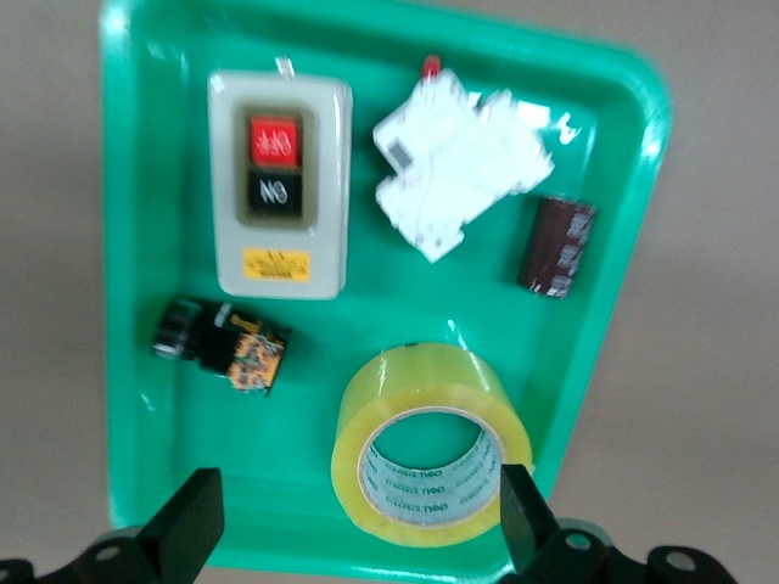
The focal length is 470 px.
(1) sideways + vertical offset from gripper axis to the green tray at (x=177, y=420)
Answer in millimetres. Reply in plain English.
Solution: The gripper should go 125 mm left and 26 mm down.
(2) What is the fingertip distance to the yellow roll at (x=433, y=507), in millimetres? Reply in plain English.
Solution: About 143 mm straight-line.
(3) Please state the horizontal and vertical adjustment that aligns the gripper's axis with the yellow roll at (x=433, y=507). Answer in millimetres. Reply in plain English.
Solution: It's 35 mm right and 77 mm down.
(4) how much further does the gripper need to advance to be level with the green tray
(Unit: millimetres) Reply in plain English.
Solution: Looks like 128 mm.
